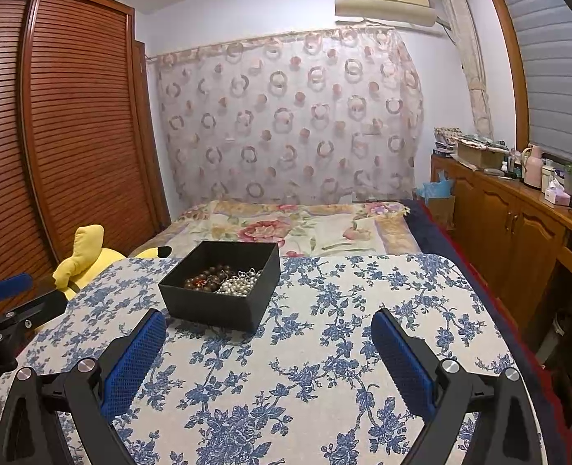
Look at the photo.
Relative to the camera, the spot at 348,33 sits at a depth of 1.6m.
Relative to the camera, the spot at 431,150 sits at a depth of 1.9m.
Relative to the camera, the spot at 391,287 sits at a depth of 0.3m.
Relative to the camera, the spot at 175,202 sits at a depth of 2.3m.
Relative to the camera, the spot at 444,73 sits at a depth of 1.6m.
